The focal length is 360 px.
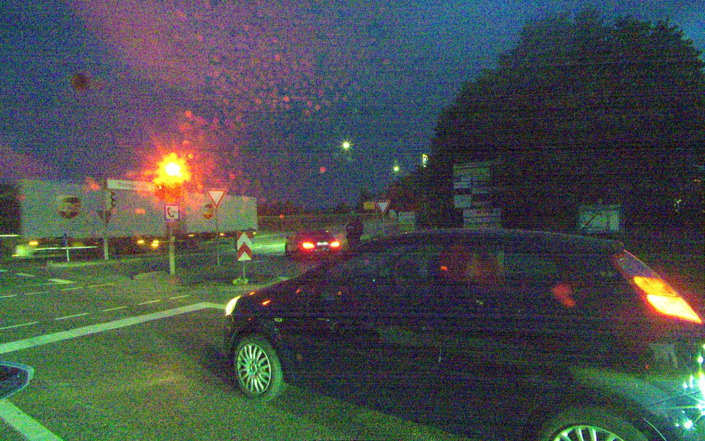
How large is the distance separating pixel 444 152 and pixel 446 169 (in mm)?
1605

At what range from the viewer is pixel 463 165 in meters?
25.2

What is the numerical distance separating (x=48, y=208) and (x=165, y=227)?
645cm

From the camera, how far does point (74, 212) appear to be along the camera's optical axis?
19572mm

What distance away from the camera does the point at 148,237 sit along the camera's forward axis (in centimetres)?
2403

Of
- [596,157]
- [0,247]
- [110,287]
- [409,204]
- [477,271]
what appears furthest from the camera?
[409,204]

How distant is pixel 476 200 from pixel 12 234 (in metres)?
27.0

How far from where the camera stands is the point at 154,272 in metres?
12.0

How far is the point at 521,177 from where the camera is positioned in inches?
799

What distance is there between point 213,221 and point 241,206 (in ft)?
10.6

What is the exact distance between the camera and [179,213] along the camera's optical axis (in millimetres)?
12108

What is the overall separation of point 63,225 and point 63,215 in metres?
0.51

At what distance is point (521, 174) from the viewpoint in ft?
71.6

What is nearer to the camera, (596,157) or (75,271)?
(75,271)

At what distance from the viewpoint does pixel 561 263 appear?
209cm

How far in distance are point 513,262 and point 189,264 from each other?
15206 mm

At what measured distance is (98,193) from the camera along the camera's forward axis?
20631 millimetres

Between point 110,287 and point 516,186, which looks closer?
point 110,287

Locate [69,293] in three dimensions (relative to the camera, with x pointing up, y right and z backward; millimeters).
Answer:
(-1527, -6796, -8647)

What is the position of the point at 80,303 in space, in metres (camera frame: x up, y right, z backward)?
(-1.52, -5.66, -7.50)

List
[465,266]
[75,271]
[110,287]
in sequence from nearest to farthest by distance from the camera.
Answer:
[465,266] < [110,287] < [75,271]

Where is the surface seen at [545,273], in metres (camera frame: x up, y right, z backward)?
(-0.28, 1.21, -2.26)

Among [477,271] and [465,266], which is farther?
[477,271]
